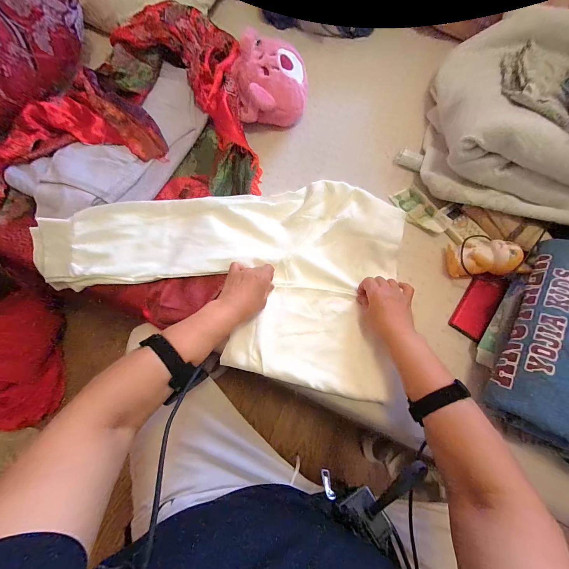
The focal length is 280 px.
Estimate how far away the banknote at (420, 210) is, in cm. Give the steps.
Opposite edges: (398, 191), (442, 233)
Physical size: about 12.3 cm
Size in the image = sqrt((442 - 398)^2 + (233 - 191)^2) = 61 px
Distance = focal length * physical size / size in the image = 280 * 12.3 / 61 = 56.5 cm
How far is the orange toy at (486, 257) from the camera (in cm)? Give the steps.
Opposite edges: (443, 258), (524, 253)
Physical size: about 14.9 cm
Size in the image = sqrt((524 - 443)^2 + (258 - 253)^2) = 81 px
Distance = focal length * physical size / size in the image = 280 * 14.9 / 81 = 51.5 cm
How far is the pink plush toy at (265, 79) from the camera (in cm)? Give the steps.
Opposite edges: (268, 37), (268, 125)
Physical size: about 19.6 cm
Size in the image = 125 - 37 = 88 px
Distance = focal length * physical size / size in the image = 280 * 19.6 / 88 = 62.4 cm
